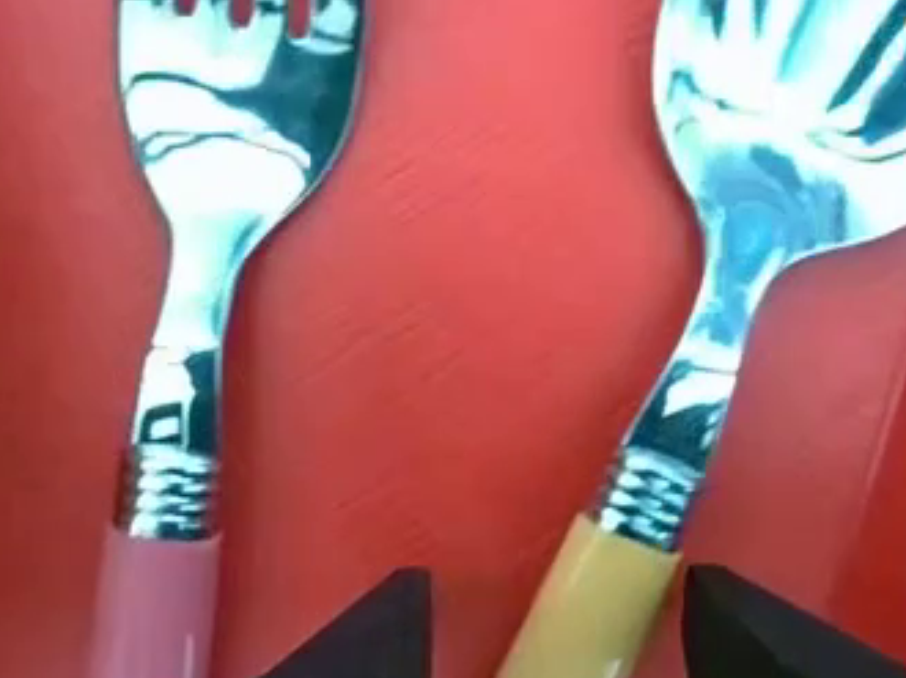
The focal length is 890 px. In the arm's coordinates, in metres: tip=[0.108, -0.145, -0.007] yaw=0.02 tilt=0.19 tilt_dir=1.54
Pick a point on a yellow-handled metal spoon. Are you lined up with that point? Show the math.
Yellow-handled metal spoon: pixel (857, 64)
Going straight down, the gripper lands at: (551, 599)
Error right in the picture ≈ 0.031 m
Error up in the picture ≈ 0.061 m
Picture right, in the arm's axes = (cos(yaw), sin(yaw)) = (cos(0.02), sin(0.02)) = (1.000, 0.020)
Picture up, in the arm's axes = (-sin(yaw), cos(yaw)) = (-0.020, 1.000)
Move = error right · picture right + error up · picture up = 0.031 · (1.000, 0.020) + 0.061 · (-0.020, 1.000) = (0.030, 0.062) m
New position = tip + move = (0.108, -0.145) + (0.030, 0.062) = (0.138, -0.083) m
Distance to move = √(0.030² + 0.062²) = 0.069 m
Lined up (within 0.02 m)? 0.069 ≥ 0.02, so no
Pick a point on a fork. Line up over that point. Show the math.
Fork: pixel (240, 86)
Going straight down, the gripper lands at: (551, 599)
Error right in the picture ≈ -0.036 m
Error up in the picture ≈ 0.060 m
Picture right, in the arm's axes = (cos(yaw), sin(yaw)) = (cos(0.02), sin(0.02)) = (1.000, 0.020)
Picture up, in the arm's axes = (-sin(yaw), cos(yaw)) = (-0.020, 1.000)
Move = error right · picture right + error up · picture up = -0.036 · (1.000, 0.020) + 0.060 · (-0.020, 1.000) = (-0.037, 0.059) m
New position = tip + move = (0.108, -0.145) + (-0.037, 0.059) = (0.071, -0.086) m
Distance to move = √((-0.037)² + 0.059²) = 0.070 m
Lined up already (within 0.02 m)? 0.070 ≥ 0.02, so no
